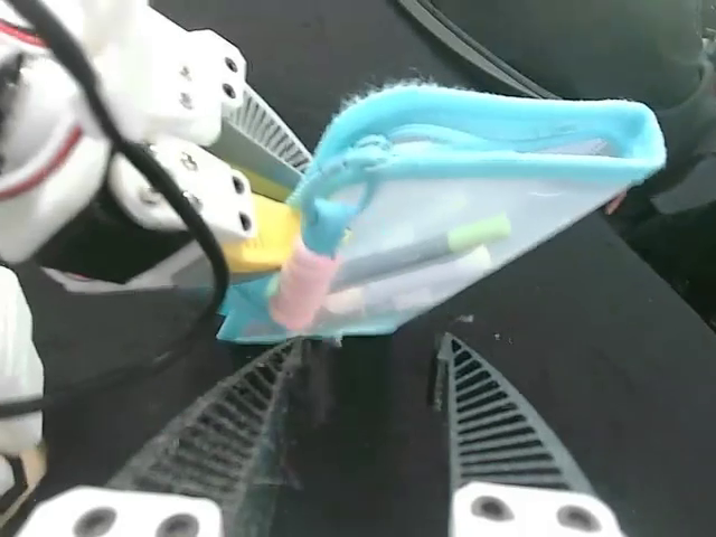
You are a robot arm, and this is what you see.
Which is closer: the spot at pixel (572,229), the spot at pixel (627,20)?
The spot at pixel (572,229)
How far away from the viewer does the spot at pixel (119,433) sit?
Roughly 266 millimetres
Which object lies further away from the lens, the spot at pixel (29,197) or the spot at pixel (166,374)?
The spot at pixel (166,374)
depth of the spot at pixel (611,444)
Roughly 336 millimetres
